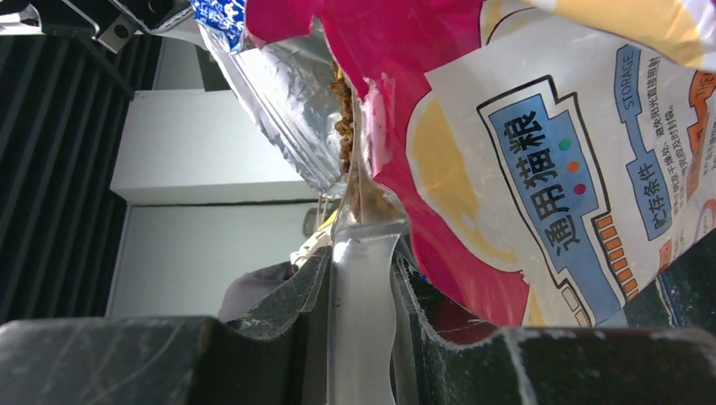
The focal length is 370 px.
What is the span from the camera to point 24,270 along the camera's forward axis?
210.8 centimetres

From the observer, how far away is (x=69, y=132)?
241.6 centimetres

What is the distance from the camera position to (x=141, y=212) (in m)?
2.91

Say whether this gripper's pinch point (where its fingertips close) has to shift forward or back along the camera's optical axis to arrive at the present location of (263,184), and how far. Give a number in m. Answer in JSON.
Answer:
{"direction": "forward", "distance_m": 2.618}

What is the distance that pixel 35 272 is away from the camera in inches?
83.54

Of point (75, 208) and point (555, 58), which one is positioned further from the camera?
point (75, 208)

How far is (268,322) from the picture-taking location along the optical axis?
0.07m

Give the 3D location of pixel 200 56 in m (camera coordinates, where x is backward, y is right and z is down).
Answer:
(-1.127, -0.509, -0.467)

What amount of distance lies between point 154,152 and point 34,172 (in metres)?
0.74

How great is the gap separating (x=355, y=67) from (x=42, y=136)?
2.95 metres

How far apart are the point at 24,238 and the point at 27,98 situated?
822 millimetres

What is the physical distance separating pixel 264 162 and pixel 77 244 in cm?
136.8

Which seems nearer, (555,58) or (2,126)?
(555,58)

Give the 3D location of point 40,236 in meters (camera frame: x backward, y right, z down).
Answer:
(-2.204, -1.977, 0.177)

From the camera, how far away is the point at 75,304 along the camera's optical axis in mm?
2403

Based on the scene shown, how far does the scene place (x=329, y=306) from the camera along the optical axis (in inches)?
4.43

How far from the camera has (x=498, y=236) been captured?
0.12 metres

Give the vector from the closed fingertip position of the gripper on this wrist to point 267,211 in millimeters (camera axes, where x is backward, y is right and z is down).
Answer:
(-2817, -787, 4)

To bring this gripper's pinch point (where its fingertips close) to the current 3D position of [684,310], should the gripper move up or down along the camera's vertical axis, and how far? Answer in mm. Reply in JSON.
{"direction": "down", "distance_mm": 46}

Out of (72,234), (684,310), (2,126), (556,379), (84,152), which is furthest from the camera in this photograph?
(84,152)

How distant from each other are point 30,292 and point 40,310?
165 millimetres

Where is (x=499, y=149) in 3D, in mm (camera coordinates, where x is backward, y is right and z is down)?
(-121, 44, -19)

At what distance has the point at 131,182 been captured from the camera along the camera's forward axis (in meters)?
2.69

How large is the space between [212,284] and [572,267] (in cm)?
294.2

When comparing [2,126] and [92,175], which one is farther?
[92,175]

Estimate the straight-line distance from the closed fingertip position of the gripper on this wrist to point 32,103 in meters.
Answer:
2.83

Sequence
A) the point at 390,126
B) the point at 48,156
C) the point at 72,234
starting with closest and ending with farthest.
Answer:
the point at 390,126
the point at 48,156
the point at 72,234
